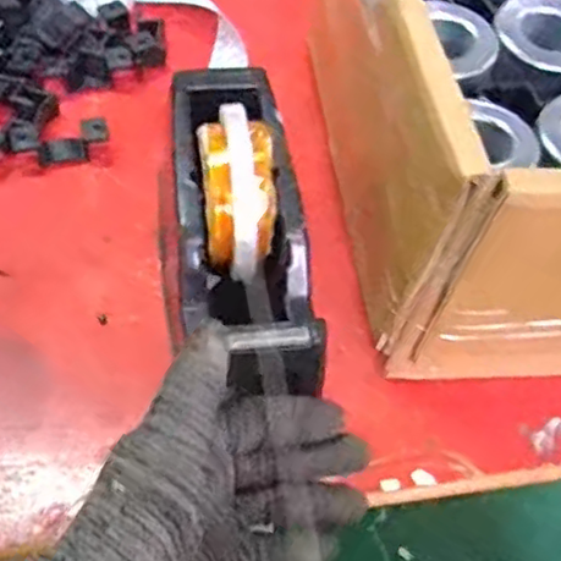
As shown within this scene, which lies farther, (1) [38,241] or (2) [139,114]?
(2) [139,114]

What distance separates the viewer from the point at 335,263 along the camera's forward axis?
492mm

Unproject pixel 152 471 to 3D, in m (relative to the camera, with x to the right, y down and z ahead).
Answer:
(-0.047, 0.069, 0.280)

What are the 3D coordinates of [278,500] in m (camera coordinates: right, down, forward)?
(-0.001, 0.099, 0.355)

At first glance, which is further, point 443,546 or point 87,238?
point 443,546

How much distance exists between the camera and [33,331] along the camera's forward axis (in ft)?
1.486

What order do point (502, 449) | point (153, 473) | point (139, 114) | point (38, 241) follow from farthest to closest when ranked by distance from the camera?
point (139, 114)
point (38, 241)
point (502, 449)
point (153, 473)

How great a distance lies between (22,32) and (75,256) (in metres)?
0.182

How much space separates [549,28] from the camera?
0.459m

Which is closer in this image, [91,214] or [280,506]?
[280,506]

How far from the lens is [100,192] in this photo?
1.700ft

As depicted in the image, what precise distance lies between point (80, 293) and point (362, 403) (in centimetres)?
18.1

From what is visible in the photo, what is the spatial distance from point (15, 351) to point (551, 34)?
35.8 centimetres

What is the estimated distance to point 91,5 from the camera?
0.580 metres

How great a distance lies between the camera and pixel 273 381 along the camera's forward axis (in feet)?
1.137

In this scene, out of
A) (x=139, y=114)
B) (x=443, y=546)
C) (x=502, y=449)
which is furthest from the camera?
(x=443, y=546)

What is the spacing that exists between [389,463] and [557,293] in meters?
0.127

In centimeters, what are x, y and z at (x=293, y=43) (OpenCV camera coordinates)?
(1.0, -18.8, 62.0)

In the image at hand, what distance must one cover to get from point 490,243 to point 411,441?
14.5cm

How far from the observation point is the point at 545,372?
45.1 cm

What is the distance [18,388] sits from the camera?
1.410 ft

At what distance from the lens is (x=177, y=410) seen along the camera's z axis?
0.967 feet

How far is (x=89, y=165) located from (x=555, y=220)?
1.046 ft
